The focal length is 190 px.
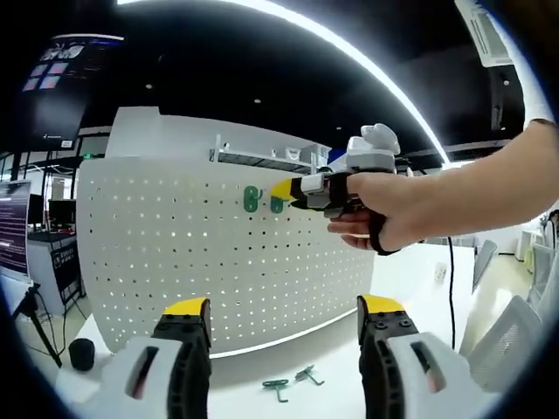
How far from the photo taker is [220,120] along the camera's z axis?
8.676 ft

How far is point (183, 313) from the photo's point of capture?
0.077 m

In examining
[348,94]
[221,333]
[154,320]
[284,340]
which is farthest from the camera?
[348,94]

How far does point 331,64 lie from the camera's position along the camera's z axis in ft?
5.387

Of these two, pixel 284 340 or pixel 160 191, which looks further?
pixel 284 340

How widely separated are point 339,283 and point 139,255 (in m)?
0.439

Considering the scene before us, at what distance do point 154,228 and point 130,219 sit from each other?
1.70 inches

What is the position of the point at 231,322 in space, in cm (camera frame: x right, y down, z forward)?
(-9.3, 20.3, 29.1)

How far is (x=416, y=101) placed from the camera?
1.996m

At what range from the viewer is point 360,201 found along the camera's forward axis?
0.770 ft

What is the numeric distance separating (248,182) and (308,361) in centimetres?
36.5

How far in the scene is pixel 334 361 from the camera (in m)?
0.267

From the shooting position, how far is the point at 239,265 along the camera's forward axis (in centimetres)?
30.1

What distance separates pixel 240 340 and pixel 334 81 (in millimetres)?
2732

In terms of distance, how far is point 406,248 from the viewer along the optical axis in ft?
4.498

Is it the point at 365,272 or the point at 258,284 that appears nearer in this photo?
the point at 258,284

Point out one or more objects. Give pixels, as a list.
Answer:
- table (244,393)

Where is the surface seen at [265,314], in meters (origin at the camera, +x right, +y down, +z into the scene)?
(-0.033, 0.201, 0.326)
